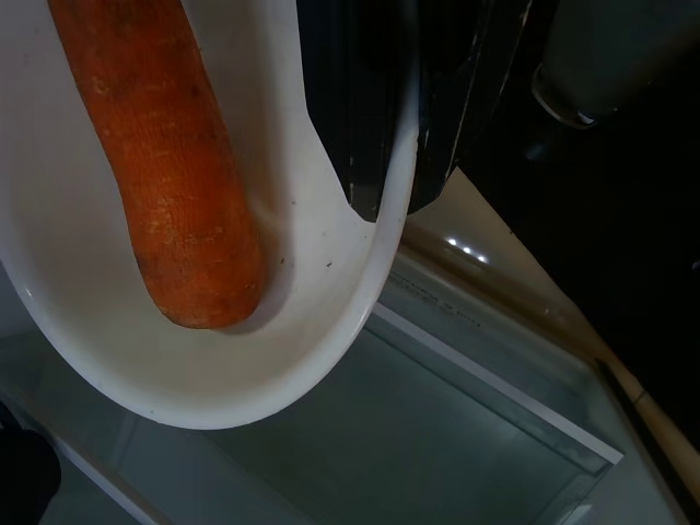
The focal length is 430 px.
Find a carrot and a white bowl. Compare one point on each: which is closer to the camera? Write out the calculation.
Carrot: pixel (132, 51), depth ≈ 11.3 cm
White bowl: pixel (67, 256), depth ≈ 14.7 cm
Compare the depths: 11.3 < 14.7
Answer: carrot
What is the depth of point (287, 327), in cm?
13.4
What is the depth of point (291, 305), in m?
0.14
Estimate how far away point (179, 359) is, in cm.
13.4
